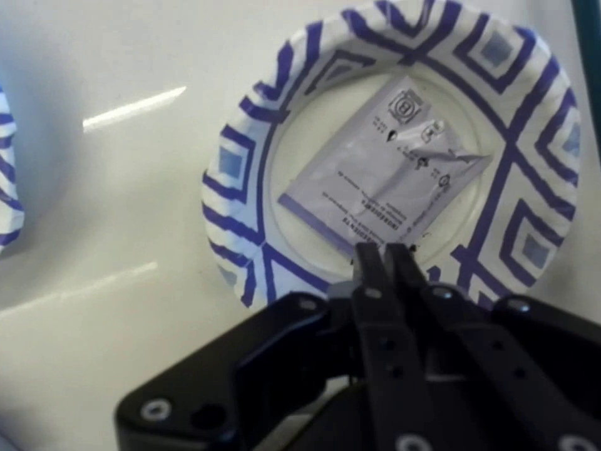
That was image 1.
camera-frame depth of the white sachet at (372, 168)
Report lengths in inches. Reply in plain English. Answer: From the lens, the white sachet at (372, 168) is about 7.9 inches away.
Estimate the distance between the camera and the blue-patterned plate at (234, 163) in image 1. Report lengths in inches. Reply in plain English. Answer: Judging by eye, the blue-patterned plate at (234, 163) in image 1 is 6.7 inches from the camera.
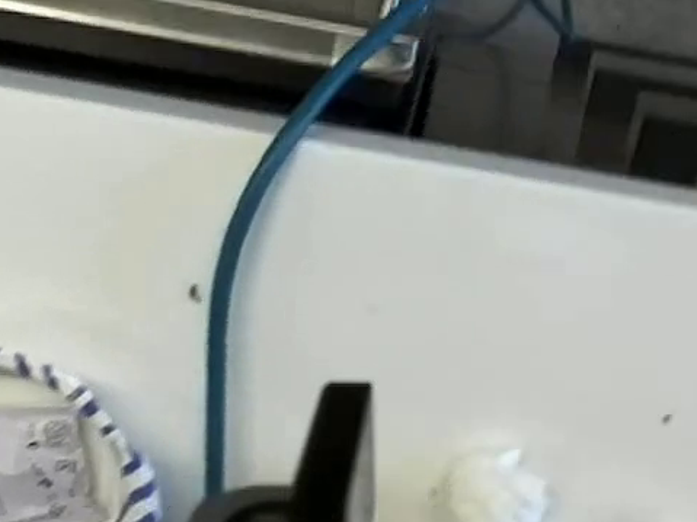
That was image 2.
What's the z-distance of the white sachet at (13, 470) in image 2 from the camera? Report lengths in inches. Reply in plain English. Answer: Judging by eye, the white sachet at (13, 470) in image 2 is 19.4 inches from the camera.
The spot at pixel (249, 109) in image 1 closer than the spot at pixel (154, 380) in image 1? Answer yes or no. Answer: no
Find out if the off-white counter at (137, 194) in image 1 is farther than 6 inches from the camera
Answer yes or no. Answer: yes
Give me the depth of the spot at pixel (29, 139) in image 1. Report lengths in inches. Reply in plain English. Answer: Judging by eye, the spot at pixel (29, 139) in image 1 is 7.6 inches from the camera.
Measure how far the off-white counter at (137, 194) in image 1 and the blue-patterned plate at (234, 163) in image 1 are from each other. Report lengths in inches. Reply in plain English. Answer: The distance separating the off-white counter at (137, 194) in image 1 and the blue-patterned plate at (234, 163) in image 1 is roughly 2.4 inches.
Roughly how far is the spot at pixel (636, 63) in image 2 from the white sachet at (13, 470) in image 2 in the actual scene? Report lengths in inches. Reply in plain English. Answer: The direct distance between the spot at pixel (636, 63) in image 2 and the white sachet at (13, 470) in image 2 works out to 31.7 inches.
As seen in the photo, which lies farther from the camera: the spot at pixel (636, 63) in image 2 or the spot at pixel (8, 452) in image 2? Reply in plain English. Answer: As for the spot at pixel (636, 63) in image 2 and the spot at pixel (8, 452) in image 2, the farther away is the spot at pixel (636, 63) in image 2.
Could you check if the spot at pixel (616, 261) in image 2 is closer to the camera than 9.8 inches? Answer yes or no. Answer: no
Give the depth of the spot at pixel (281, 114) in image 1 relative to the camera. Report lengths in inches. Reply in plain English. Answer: From where the picture was taken, the spot at pixel (281, 114) in image 1 is about 7.1 inches away.
